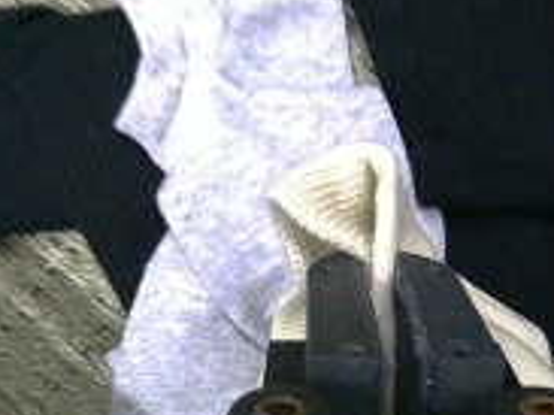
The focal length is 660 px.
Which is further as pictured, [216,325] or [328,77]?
[328,77]

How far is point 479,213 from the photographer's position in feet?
0.653

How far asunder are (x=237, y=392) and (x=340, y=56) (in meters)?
0.109

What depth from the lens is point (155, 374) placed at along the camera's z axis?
7.59 inches

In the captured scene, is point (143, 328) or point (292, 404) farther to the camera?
point (143, 328)

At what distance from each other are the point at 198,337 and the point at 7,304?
0.261 feet

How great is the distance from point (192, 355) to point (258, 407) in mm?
120

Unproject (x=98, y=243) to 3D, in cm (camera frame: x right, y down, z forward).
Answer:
(-5.6, 1.2, 21.3)

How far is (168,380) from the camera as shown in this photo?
192 mm

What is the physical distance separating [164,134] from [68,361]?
8.5cm

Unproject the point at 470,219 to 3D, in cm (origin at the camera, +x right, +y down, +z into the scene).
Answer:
(6.0, 0.4, 19.9)

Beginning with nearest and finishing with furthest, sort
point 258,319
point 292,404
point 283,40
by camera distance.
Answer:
point 292,404 < point 258,319 < point 283,40

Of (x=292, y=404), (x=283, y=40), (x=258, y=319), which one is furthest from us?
(x=283, y=40)

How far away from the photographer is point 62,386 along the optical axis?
222mm

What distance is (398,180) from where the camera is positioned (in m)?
0.132

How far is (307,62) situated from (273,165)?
0.038 metres

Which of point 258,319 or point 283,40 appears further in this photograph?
point 283,40

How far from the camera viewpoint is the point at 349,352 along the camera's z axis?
0.265 feet

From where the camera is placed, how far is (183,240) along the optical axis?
0.618 feet

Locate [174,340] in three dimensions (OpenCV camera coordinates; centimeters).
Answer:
(-3.0, 3.9, 19.0)

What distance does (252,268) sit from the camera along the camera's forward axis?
0.186 metres

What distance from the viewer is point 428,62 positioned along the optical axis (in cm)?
20.5

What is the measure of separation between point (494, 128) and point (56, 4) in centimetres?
15.3
